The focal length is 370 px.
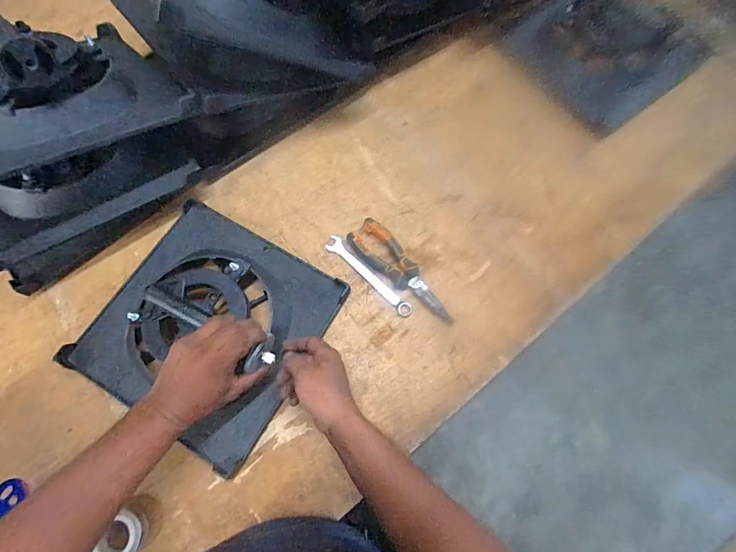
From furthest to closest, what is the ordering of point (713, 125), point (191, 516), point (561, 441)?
1. point (561, 441)
2. point (713, 125)
3. point (191, 516)

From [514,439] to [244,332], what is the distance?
1.162 meters

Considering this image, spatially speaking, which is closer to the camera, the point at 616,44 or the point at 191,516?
the point at 191,516

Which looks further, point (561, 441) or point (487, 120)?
point (561, 441)

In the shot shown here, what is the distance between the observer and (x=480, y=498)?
47.99 inches

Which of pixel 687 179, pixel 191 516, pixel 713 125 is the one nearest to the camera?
pixel 191 516

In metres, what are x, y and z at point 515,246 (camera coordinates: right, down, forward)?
(0.242, -0.048, 0.605)

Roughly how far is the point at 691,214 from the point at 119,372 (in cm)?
165.9

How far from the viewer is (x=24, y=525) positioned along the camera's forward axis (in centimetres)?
28.0

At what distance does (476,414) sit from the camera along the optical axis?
1.280 m

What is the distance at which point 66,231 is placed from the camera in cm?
51.9

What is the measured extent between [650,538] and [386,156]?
1447mm

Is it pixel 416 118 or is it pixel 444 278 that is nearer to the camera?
pixel 444 278

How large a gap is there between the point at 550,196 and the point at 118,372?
72.9 centimetres

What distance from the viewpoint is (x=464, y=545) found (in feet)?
1.153

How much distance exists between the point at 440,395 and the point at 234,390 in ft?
0.917

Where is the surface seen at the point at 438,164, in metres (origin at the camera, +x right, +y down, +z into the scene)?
(0.127, -0.201, 0.663)

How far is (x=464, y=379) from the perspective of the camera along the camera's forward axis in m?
0.536

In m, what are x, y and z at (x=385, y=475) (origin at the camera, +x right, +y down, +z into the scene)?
(0.019, 0.213, 0.393)

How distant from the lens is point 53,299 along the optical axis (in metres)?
0.560

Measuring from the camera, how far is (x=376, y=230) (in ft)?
1.936

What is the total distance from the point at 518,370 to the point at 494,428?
21.6 cm

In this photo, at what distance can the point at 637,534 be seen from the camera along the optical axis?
1.166 meters
